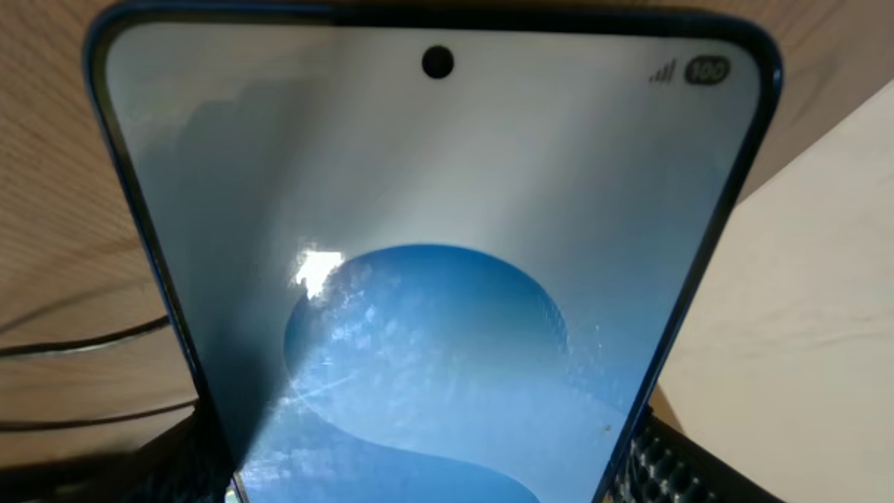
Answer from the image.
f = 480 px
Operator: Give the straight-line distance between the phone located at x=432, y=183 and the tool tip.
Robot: 5.4 cm
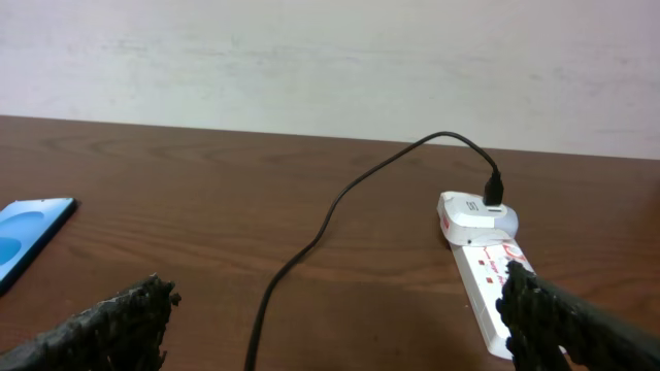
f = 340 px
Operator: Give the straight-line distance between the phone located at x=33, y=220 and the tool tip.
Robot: 42.8 cm
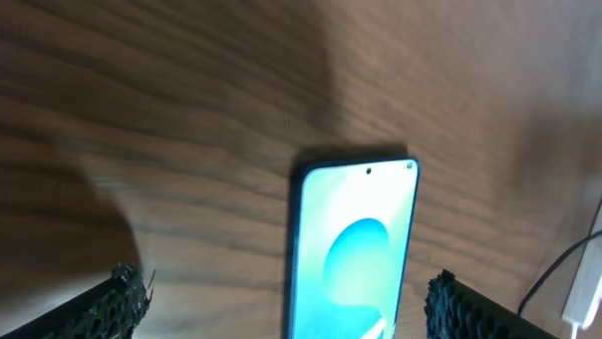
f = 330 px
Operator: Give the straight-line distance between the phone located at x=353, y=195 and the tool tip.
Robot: 6.1 cm
